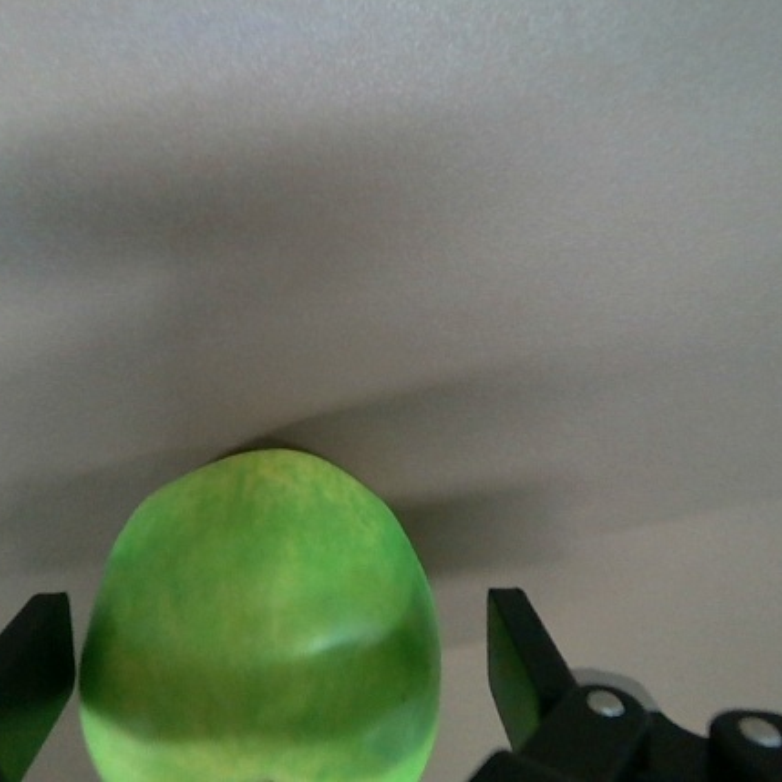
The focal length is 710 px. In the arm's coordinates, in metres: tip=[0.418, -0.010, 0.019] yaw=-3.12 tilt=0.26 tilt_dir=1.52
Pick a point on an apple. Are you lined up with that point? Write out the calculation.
Apple: at (259, 627)
Where the gripper would land: (280, 604)
Gap right in the picture ≈ -0.001 m
Gap up in the picture ≈ 0.021 m, after correcting for the viewing angle (in raw pixels, the point is below the landing spot)
Picture right, in the arm's axes = (cos(yaw), sin(yaw)) = (cos(-3.12), sin(-3.12)) = (-1.000, -0.022)
Picture up, in the arm's axes = (-sin(yaw), cos(yaw)) = (0.022, -1.000)
Move = gap right × picture right + gap up × picture up = -0.001 × (-1.000, -0.022) + 0.021 × (0.022, -1.000) = (0.001, -0.021) m
Target = tip + move = (0.418, -0.010) + (0.001, -0.021) = (0.419, -0.031) m
Distance to move = √(0.001² + (-0.021)²) = 0.021 m
Lined up (within 0.02 m)? 0.021 ≥ 0.02, so no
